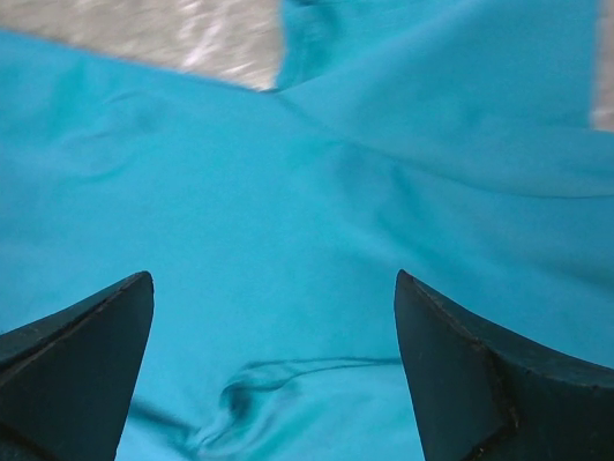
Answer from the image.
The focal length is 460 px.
the shirt seen at (256, 185) from gripper fingertips:
12 centimeters
